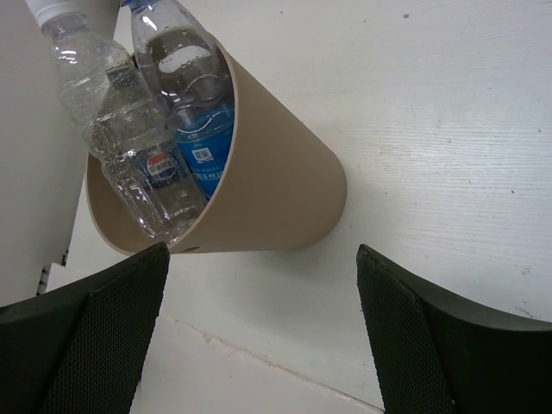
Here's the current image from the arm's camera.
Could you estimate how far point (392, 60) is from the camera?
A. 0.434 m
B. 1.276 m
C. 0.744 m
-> A
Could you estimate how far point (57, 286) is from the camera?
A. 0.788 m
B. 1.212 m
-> A
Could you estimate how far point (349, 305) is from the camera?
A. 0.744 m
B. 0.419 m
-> B
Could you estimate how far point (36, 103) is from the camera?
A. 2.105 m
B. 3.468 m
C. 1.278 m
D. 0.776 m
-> D
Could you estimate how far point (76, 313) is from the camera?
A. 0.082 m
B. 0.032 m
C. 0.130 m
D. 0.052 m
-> A
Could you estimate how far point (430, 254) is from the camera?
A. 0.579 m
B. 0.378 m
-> B
